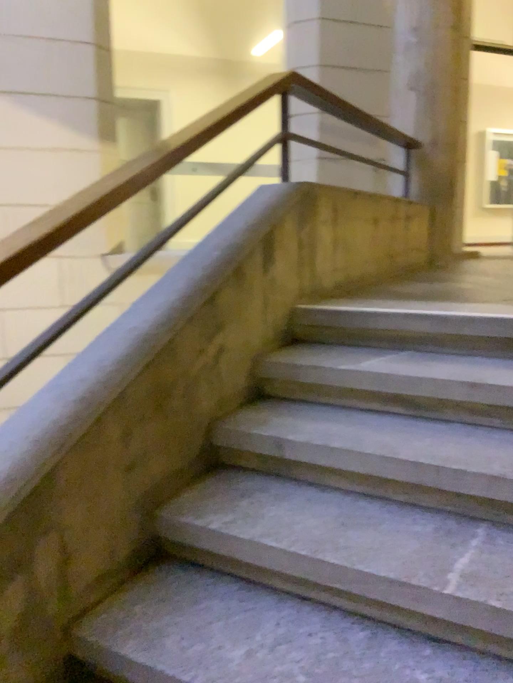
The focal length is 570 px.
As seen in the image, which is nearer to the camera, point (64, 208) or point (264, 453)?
point (64, 208)

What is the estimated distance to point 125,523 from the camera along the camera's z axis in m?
1.54

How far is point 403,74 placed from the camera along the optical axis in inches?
170

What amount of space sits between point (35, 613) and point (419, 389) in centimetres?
126

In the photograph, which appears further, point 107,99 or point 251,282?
point 107,99

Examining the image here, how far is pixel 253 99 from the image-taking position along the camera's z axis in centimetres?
218

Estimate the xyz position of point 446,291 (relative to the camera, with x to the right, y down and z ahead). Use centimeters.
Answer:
(101, -23, 304)

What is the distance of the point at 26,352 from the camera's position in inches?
56.5

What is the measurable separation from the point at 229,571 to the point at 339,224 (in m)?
1.79

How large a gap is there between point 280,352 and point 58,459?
104cm

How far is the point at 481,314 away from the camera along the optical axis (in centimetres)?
209

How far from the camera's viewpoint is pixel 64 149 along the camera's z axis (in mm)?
4406

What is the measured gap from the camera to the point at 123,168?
5.49 feet

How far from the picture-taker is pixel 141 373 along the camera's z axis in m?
1.58

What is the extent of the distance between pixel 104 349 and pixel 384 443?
864 mm

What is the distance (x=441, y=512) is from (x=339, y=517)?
28cm

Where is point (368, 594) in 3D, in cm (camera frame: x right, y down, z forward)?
(27, 62, 136)

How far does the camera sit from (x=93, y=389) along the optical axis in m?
1.53

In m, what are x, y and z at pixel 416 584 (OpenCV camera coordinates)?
(0.36, 0.56, 1.27)

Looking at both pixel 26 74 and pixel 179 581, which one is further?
pixel 26 74

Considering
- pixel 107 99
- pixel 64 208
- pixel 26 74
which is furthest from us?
pixel 107 99

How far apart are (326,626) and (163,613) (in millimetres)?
393

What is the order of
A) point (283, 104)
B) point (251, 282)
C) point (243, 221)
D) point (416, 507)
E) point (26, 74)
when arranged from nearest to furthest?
point (416, 507), point (251, 282), point (243, 221), point (283, 104), point (26, 74)
